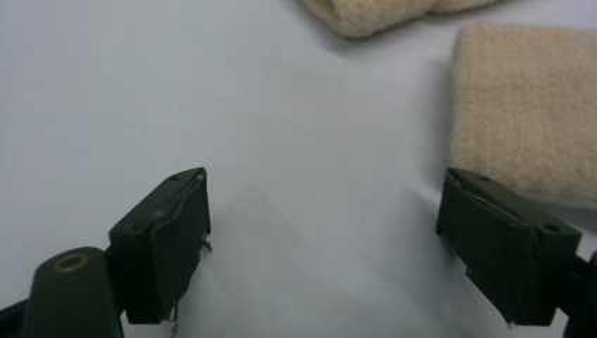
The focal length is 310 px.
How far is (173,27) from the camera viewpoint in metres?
0.15

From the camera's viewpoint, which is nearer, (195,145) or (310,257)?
(310,257)

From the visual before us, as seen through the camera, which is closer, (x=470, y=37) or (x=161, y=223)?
(x=161, y=223)

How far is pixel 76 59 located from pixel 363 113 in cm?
13.7

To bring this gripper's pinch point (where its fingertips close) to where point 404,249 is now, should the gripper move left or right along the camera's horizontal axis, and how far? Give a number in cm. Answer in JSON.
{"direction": "right", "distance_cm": 2.6}

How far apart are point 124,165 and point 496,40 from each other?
15.1 cm

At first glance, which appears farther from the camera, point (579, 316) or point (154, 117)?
point (154, 117)

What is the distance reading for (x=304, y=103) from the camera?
130 mm

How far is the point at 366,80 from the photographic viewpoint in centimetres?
13.6

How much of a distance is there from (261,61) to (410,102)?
7.0cm

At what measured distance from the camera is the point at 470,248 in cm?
7.6

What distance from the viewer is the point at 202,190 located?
0.09 meters

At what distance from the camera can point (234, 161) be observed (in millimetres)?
117

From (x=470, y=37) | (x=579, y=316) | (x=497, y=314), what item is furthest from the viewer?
(x=470, y=37)

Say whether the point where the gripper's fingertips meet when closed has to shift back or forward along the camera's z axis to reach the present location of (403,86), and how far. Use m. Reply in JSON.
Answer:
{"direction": "forward", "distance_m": 0.022}

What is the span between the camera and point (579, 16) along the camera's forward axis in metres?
0.16

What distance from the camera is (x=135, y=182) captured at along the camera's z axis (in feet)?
0.37

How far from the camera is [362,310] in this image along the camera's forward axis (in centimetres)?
9.3

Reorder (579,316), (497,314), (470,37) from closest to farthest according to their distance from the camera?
1. (579,316)
2. (497,314)
3. (470,37)

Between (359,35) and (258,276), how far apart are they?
4.37 inches

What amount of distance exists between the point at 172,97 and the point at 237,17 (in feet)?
0.19

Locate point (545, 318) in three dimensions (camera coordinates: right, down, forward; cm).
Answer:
(5.0, 3.0, 6.1)

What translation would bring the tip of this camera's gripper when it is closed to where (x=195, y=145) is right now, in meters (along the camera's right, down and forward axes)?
(-0.050, -0.016, 0.009)

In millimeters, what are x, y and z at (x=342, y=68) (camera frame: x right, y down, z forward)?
(21, -46, 140)

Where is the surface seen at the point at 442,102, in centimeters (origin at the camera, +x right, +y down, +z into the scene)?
(6.2, -2.9, 13.1)

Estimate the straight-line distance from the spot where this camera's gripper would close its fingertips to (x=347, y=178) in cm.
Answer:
1.0

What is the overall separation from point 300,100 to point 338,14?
41 millimetres
